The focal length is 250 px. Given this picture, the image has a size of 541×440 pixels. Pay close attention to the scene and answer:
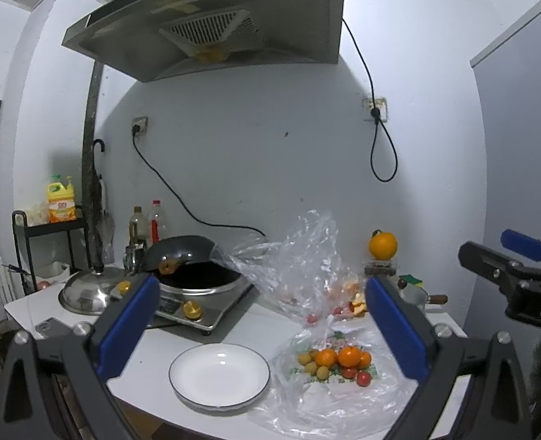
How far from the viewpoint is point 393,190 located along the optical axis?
2.719ft

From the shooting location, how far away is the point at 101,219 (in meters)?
1.020

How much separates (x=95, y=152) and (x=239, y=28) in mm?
960

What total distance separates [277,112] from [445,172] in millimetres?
692

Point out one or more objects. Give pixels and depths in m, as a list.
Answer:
- white tabletop (163, 355): 0.436 m
- stove (197, 307): 0.497 m
- pot lid (88, 296): 0.581 m
- empty plate (219, 375): 0.393 m

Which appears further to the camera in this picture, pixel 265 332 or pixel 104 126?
pixel 104 126

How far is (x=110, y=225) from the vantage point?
1049 millimetres

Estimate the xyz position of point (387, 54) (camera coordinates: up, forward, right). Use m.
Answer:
(0.647, 0.758, 0.476)

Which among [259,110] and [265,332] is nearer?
[265,332]

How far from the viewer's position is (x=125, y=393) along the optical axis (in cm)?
30.2

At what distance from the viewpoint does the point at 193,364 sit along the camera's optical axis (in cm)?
40.7

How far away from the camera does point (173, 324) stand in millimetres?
563

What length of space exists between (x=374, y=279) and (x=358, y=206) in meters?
0.802

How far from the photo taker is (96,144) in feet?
3.388

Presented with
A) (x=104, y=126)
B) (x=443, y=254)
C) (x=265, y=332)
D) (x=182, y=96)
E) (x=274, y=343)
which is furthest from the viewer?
(x=104, y=126)

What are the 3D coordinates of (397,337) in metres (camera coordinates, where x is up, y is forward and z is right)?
(-0.046, 0.081, 0.049)

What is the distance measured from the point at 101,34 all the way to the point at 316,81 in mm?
792

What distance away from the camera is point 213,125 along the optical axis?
92.2cm
